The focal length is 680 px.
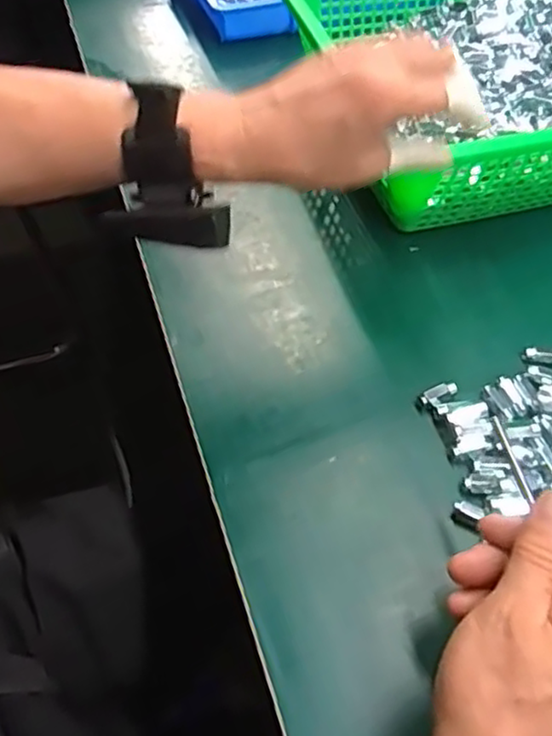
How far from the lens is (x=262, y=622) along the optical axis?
38.4cm

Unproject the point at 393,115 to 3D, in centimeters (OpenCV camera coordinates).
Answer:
(6.3, -13.7, 35.1)

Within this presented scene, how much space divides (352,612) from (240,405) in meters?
0.148

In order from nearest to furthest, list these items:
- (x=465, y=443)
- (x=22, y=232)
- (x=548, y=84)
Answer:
1. (x=465, y=443)
2. (x=548, y=84)
3. (x=22, y=232)

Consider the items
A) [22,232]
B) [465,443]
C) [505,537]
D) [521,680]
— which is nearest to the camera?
[521,680]

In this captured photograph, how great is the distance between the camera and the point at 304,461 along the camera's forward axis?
17.44 inches

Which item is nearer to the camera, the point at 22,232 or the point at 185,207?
the point at 185,207

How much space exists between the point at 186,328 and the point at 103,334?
0.875 metres

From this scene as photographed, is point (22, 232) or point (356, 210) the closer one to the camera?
point (356, 210)

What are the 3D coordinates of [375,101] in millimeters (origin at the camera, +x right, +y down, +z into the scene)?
(52, -141, 342)

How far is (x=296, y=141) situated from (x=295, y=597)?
0.245 meters

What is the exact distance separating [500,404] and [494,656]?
0.191 meters

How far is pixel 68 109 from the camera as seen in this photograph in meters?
0.351

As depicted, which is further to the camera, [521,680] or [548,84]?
[548,84]

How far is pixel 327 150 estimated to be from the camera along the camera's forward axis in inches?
14.16

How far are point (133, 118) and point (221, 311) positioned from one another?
0.572ft

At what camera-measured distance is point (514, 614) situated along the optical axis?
0.981 feet

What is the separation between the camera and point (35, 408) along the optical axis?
1.305 m

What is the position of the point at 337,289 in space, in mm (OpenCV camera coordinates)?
(48, -61, 519)

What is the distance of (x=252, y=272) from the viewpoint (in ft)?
1.717

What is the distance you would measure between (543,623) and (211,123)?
11.22 inches

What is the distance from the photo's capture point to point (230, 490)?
43.1 centimetres

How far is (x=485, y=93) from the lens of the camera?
529 millimetres
